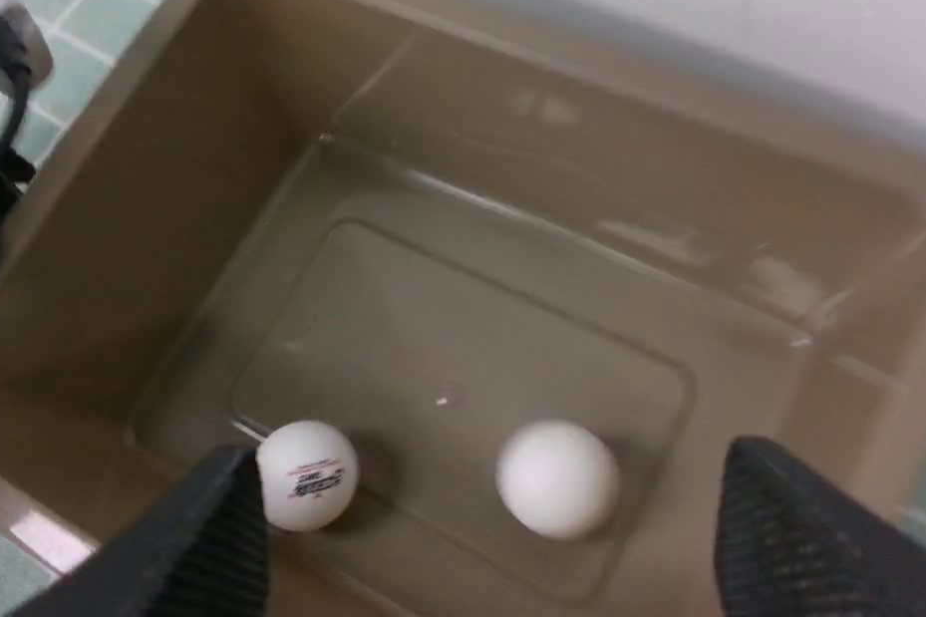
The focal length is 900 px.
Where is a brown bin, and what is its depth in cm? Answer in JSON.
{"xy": [405, 221], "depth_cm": 40.3}
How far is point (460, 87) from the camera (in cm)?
33.9
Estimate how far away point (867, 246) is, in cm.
30.1
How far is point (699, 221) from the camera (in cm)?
34.1
